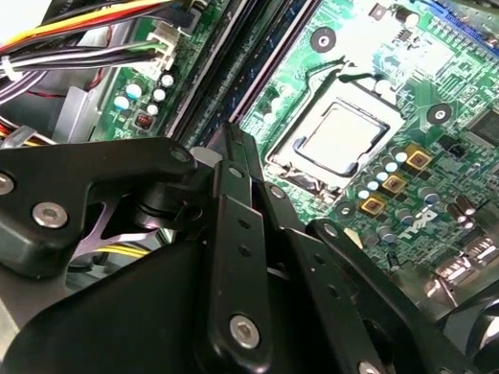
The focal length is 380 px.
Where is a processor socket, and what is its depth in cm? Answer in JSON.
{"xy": [346, 124], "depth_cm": 19.8}
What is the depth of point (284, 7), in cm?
16.6
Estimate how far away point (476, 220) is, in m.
0.224
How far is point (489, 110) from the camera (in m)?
0.192
